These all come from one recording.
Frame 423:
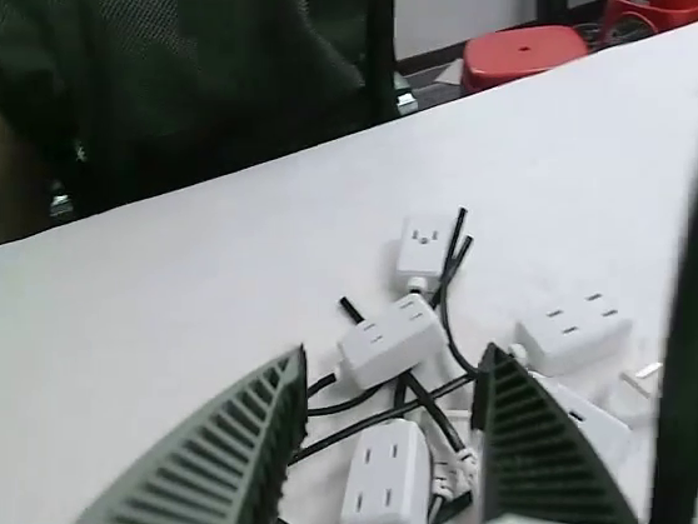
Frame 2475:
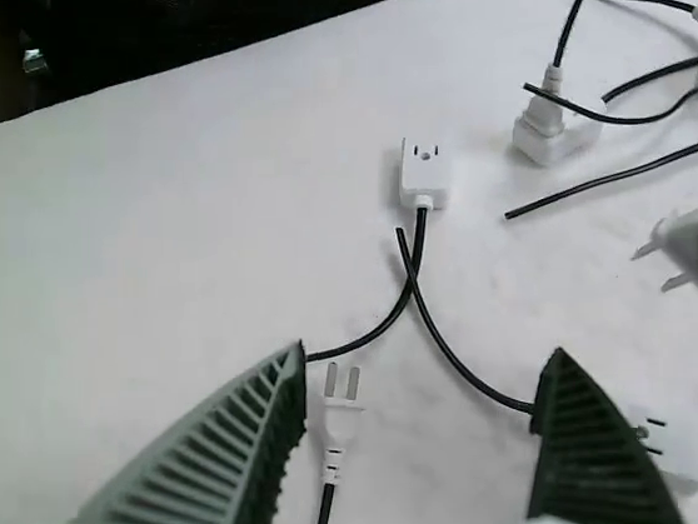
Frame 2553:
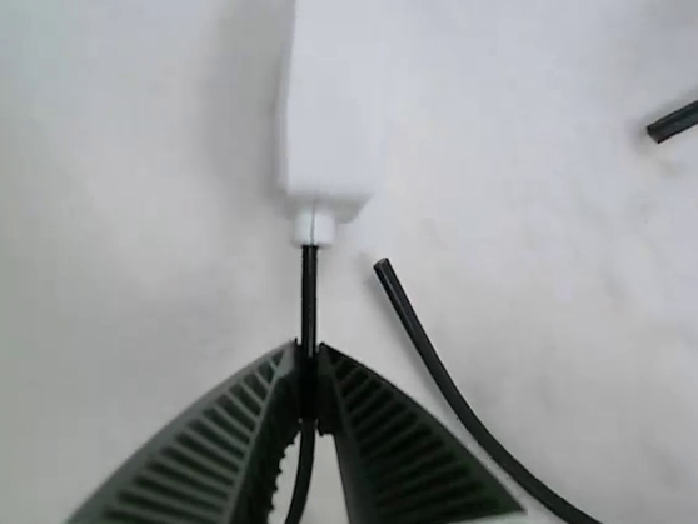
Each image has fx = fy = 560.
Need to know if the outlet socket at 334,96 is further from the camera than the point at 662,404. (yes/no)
no
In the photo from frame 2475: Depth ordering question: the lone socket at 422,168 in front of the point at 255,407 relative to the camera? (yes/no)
no
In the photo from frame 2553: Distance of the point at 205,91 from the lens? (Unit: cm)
15.4
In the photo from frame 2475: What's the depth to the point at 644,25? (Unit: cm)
40.1
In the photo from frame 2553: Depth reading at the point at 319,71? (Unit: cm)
11.6
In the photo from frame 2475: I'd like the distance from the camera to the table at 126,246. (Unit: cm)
35.9
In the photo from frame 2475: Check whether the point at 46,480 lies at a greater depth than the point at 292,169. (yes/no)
no
